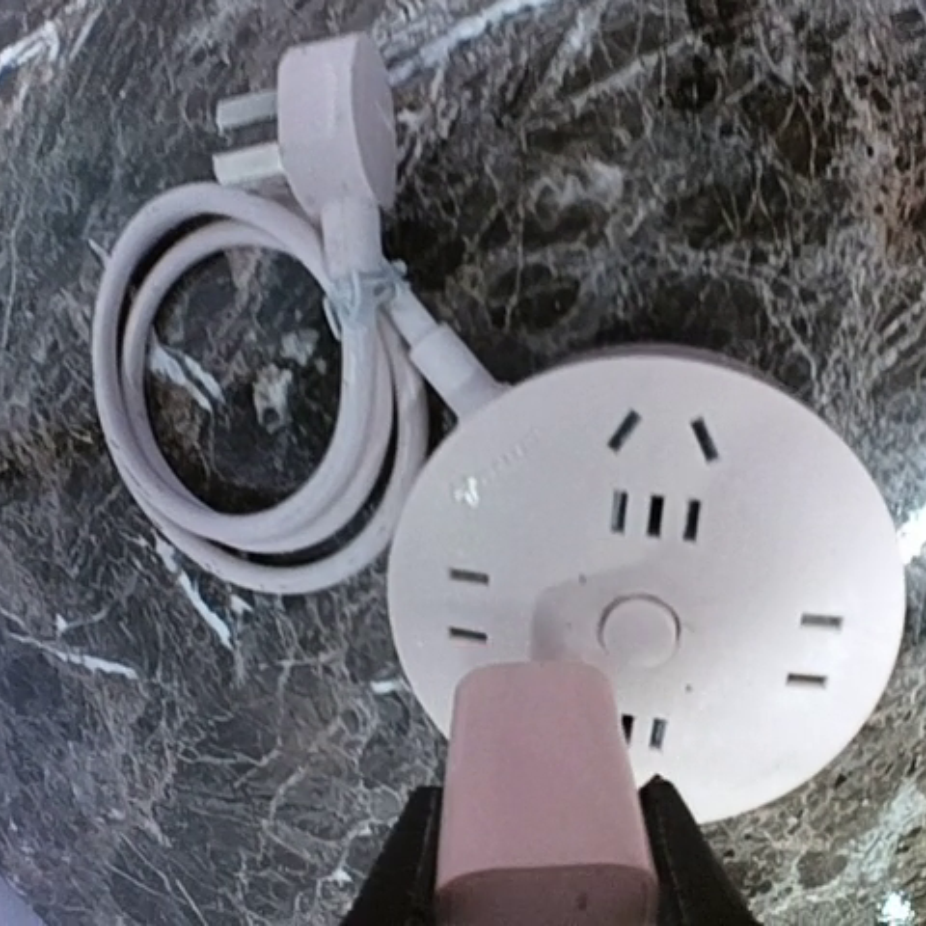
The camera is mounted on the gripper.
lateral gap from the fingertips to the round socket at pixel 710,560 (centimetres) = right by 2.7
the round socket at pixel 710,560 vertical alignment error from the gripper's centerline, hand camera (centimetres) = up by 2.6
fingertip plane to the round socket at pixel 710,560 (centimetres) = 3.4
